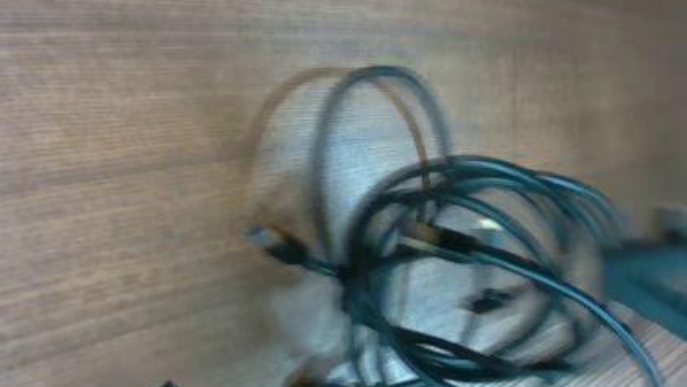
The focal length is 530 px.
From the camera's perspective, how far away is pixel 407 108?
0.324 m

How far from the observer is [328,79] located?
29.0 cm

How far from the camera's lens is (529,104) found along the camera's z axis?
39.6cm

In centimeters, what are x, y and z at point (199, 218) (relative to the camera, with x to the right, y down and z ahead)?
(-6.7, 1.2, 24.8)

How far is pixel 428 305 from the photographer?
33.5 centimetres

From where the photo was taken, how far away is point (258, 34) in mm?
267

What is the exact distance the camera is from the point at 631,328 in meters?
0.499

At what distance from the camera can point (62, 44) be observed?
0.217 meters

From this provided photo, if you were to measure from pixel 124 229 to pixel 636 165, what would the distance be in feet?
1.521

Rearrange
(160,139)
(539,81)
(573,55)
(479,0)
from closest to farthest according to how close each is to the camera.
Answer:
(160,139), (479,0), (539,81), (573,55)

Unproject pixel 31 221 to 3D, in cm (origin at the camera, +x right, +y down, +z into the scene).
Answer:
(-12.3, 1.1, 20.9)

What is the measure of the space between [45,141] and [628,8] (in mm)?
486

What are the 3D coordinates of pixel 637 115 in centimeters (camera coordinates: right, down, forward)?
(28.3, -7.5, 49.5)

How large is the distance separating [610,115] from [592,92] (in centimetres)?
3.5

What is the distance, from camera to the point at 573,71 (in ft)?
1.406

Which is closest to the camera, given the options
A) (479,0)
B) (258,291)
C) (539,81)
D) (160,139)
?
(160,139)

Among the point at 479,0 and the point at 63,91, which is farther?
the point at 479,0

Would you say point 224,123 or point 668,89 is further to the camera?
point 668,89

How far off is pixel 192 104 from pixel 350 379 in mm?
175

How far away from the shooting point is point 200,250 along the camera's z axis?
249 millimetres

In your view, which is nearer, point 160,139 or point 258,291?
point 160,139

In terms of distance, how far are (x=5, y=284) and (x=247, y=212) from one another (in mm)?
105

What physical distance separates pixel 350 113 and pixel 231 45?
0.075m
